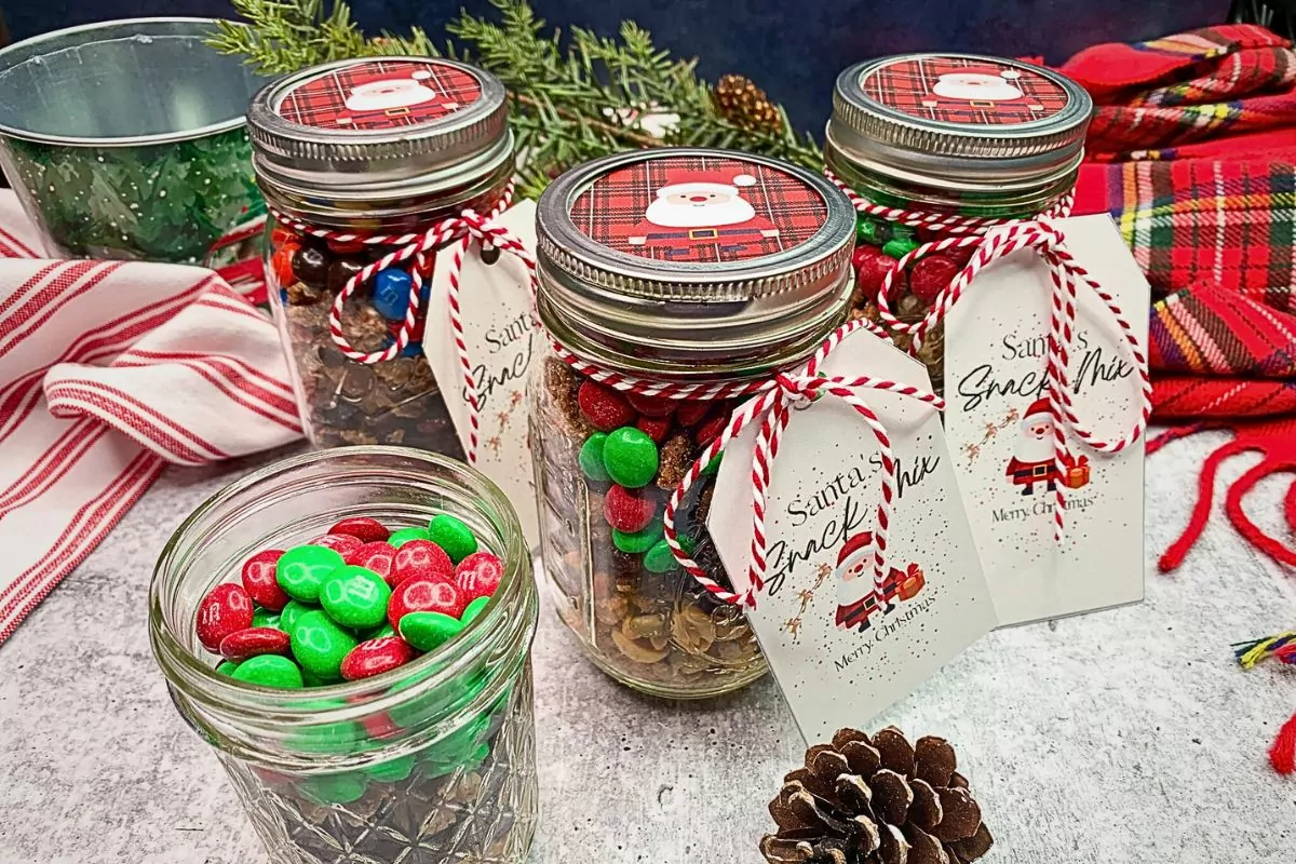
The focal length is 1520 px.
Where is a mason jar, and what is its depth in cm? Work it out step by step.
Position in the image: (650, 332)
Edges: (616, 677), (705, 153)
Apparent size = √((705 - 616)² + (677 - 153)²) = 532 px
Actual size ≈ 11.6 cm
Distance = focal length · actual size / apparent size = 1520 · 11.6 / 532 = 33.1 cm
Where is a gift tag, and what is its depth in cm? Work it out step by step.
Position in the image: (832, 548)
Edges: (851, 335), (860, 727)
Apparent size = √((860 - 851)² + (727 - 335)²) = 392 px
Actual size ≈ 9.0 cm
Distance = focal length · actual size / apparent size = 1520 · 9.0 / 392 = 34.9 cm
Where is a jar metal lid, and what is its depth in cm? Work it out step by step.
Position in the image: (692, 260)
Edges: (539, 260), (848, 264)
Apparent size = √((848 - 539)² + (264 - 260)²) = 309 px
Actual size ≈ 6.5 cm
Distance = focal length · actual size / apparent size = 1520 · 6.5 / 309 = 32.0 cm
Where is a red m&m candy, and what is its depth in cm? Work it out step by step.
Position in the image: (426, 598)
Edges: (388, 603), (462, 595)
Apparent size = √((462 - 388)² + (603 - 595)²) = 74 px
Actual size ≈ 1.5 cm
Distance = focal length · actual size / apparent size = 1520 · 1.5 / 74 = 30.8 cm
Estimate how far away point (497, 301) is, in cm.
39.8
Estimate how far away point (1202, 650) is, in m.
0.39
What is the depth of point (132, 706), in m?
0.38
